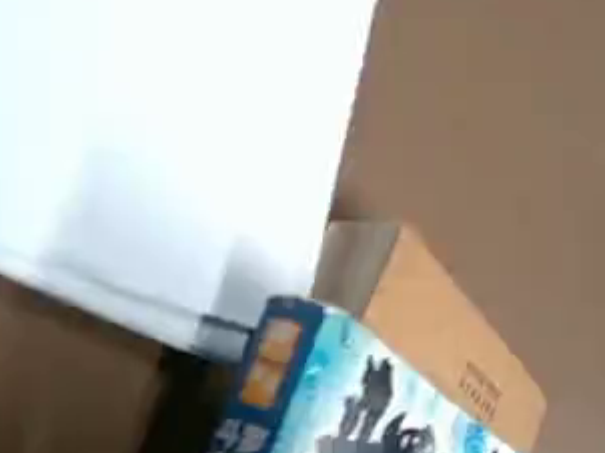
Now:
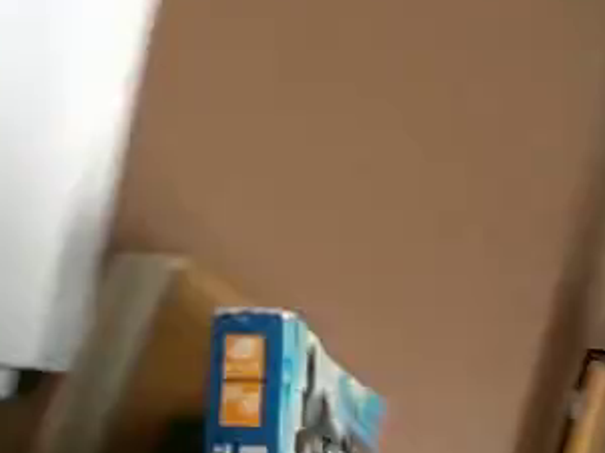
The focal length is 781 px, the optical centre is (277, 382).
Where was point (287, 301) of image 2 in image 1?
[462, 289]
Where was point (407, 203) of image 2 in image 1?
[565, 195]
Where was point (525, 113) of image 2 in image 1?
out of view
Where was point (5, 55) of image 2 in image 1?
[263, 0]
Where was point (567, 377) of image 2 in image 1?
out of view
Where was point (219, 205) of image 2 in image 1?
[417, 181]
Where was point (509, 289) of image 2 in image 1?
out of view
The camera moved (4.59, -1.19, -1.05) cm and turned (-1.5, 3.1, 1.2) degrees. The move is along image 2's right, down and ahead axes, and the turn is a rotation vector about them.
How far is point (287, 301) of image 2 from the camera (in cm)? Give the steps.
Same point in image 1: (462, 289)
Lens distortion: small
Corrected for the turn = (462, 289) rotated by (1.5, -3.1, -1.2) degrees = (416, 266)
Parallax in x = 416 - 287 = 129 px
Pixels from centre = 416 - 277 = 139 px
Depth = (focal length * move right - pixels from centre * move ahead) / parallax = (781 * 4.59 - 139 * (-1.05)) / 129 = (3584.79 - (-145.95)) / 129 = 3730.74 / 129 = 28.9 cm
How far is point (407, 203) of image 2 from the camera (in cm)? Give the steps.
Same point in image 1: (565, 195)
Lens distortion: small
Corrected for the turn = (565, 195) rotated by (1.5, -3.1, -1.2) degrees = (516, 171)
Parallax in x = 516 - 407 = 109 px
Pixels from centre = 516 - 277 = 239 px
Depth = (focal length * move right - pixels from centre * move ahead) / parallax = (781 * 4.59 - 239 * (-1.05)) / 109 = (3584.79 - (-250.95)) / 109 = 3835.74 / 109 = 35.2 cm
